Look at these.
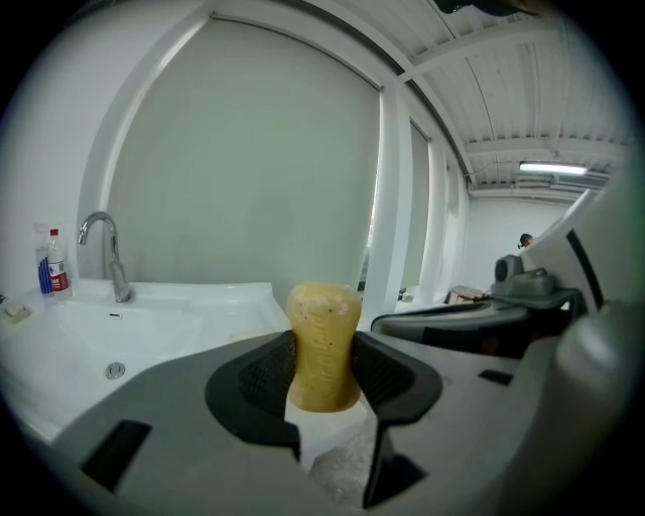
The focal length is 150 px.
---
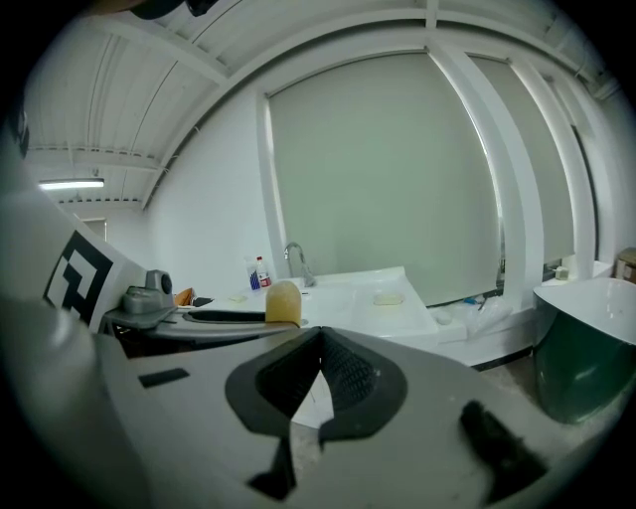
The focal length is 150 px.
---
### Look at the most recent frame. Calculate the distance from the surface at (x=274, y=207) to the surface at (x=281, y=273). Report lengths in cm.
approximately 49.2 cm

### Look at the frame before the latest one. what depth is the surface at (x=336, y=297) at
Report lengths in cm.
approximately 9.0 cm

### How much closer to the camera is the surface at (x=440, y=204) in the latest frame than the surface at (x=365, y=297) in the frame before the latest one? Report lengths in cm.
42.0 cm

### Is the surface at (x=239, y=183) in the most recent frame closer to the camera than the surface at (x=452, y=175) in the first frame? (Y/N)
Y

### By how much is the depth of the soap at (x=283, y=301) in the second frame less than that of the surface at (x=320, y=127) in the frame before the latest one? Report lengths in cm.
64.3 cm

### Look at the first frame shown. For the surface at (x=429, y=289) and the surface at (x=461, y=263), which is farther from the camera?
the surface at (x=461, y=263)

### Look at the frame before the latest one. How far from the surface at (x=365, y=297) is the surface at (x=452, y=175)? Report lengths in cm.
approximately 283.6 cm

